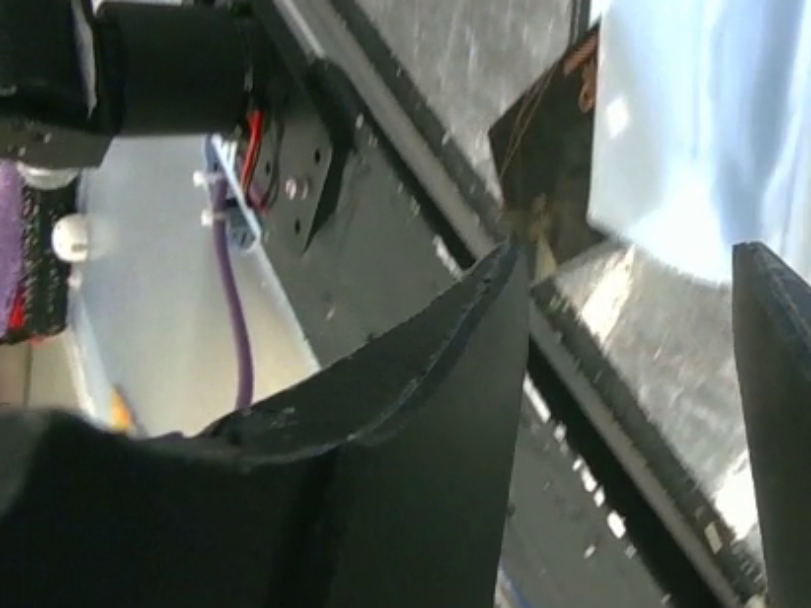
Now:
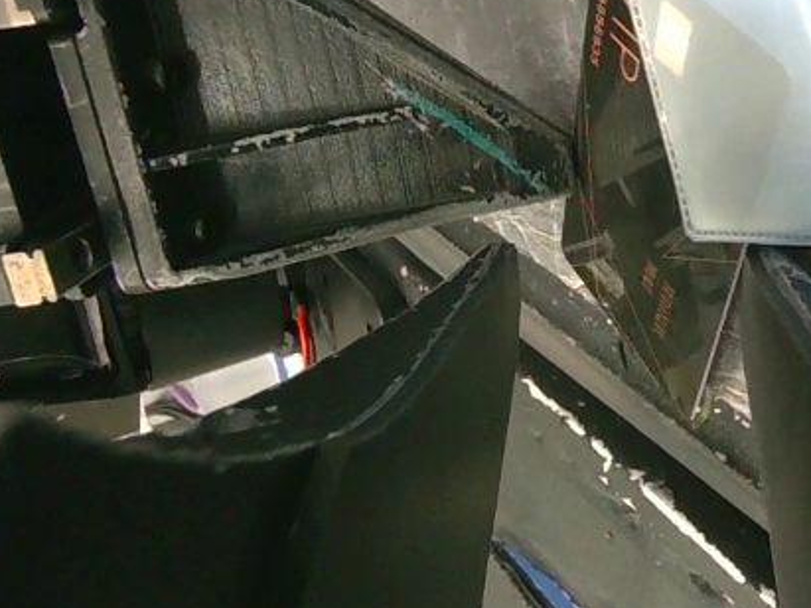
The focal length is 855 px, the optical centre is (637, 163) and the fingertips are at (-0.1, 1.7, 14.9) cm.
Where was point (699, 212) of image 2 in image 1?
[595, 203]
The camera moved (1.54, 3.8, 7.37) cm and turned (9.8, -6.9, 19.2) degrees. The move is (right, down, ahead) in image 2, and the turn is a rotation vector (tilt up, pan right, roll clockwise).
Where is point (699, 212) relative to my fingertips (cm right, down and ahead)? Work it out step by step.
Same point in image 1: (595, 203)
Lens distortion: small
Corrected for the turn = (595, 203) rotated by (-9.8, 6.9, -19.2) degrees = (737, 344)
Disparity in y = 344 − 212 = 132 px
Pixels from centre = 344 − 163 = 181 px
Depth = (focal length × move down − pixels from centre × move ahead) / disparity = (855 × 3.8 − 181 × 7.37) / 132 = (3249 − 1333.97) / 132 = 1915.03 / 132 = 14.5 cm
Right of the camera = (x − centre x) × depth / focal length = (699 − 637) × 14.5 / 855 = 1.1 cm
Down from the camera = (y − centre y) × depth / focal length = (212 − 163) × 14.5 / 855 = 0.8 cm
From the fingertips = (right, down, depth) − fingertips = (1.1, 0.8, 14.5) − (-0.1, 1.7, 14.9) = (1.2, -0.9, -0.4) cm
If I closed now, would that point be between the fingertips? yes
